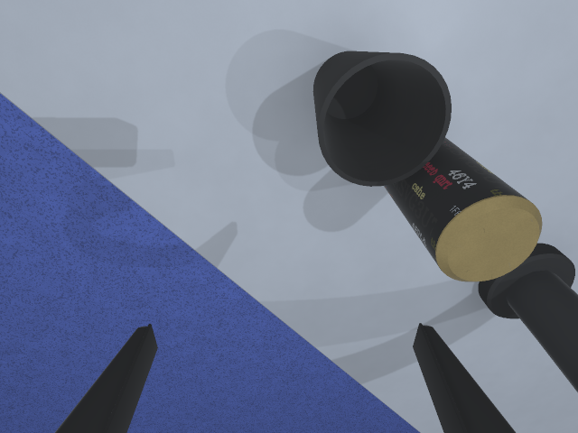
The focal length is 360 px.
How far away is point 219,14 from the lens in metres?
0.228

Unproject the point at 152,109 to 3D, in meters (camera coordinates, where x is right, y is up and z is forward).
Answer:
(-0.098, 0.076, 0.256)

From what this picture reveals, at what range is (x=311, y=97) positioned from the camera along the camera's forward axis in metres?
0.262

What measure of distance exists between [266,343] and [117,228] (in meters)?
0.891

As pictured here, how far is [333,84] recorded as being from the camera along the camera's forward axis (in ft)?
0.576

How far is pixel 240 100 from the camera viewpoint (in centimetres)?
25.8

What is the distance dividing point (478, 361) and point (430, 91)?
0.402 m

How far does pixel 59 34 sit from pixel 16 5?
0.082 ft

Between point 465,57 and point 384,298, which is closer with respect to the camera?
point 465,57

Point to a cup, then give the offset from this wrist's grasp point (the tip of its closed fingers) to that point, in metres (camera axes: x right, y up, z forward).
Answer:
(379, 115), offset (0.065, 0.112, 0.128)

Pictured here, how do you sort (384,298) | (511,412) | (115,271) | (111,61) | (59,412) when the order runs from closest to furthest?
1. (111,61)
2. (384,298)
3. (511,412)
4. (115,271)
5. (59,412)

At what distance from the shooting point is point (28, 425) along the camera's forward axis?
1.941 meters

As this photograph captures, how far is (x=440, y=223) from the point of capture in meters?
0.177

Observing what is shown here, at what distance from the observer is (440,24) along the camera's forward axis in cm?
24.3

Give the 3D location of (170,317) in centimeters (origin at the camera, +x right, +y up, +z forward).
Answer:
(-53.3, -45.6, 160.8)

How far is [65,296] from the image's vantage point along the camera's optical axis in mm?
1487

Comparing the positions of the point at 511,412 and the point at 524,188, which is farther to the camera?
the point at 511,412

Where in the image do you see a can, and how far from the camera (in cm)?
[467, 216], 16.7 cm

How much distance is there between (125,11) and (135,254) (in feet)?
4.316
